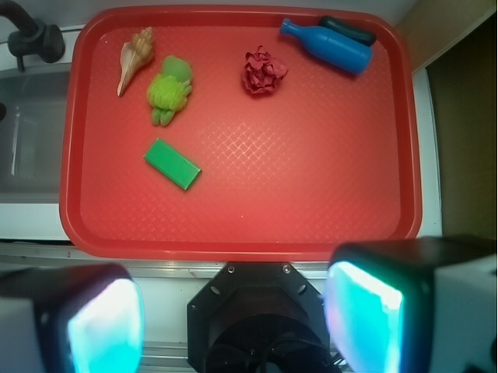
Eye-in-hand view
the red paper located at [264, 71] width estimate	5 centimetres
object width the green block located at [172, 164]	3 centimetres
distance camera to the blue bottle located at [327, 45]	29 centimetres
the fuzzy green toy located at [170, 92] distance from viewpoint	28 centimetres
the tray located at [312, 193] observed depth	30 centimetres
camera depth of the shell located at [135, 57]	29 centimetres
